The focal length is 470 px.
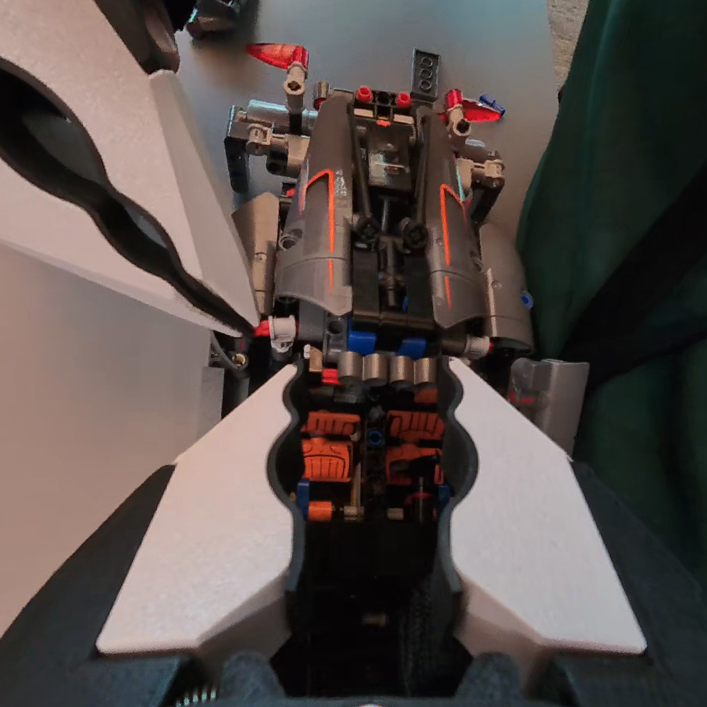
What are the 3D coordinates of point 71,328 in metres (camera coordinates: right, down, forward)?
(-0.109, -0.008, 0.191)

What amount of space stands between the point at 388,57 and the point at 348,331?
0.202 meters

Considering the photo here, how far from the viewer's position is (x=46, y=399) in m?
0.179

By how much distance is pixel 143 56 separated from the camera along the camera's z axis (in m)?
0.108

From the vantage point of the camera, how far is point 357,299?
14.3cm

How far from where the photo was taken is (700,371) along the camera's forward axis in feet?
0.403

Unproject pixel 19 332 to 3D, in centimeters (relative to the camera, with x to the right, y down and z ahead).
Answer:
(-12.7, -0.6, 18.8)

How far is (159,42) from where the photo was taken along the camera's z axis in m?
0.117

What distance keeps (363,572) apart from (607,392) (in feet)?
0.336

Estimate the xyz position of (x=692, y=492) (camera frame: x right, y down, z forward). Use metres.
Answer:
(0.097, 0.040, 0.125)

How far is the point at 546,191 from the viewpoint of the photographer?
0.194m

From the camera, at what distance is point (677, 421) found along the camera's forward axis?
0.131 m

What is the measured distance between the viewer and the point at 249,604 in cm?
6.3

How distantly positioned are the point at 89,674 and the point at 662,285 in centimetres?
15.6

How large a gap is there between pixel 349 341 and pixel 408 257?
3.6cm

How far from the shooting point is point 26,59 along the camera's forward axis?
4.20 inches
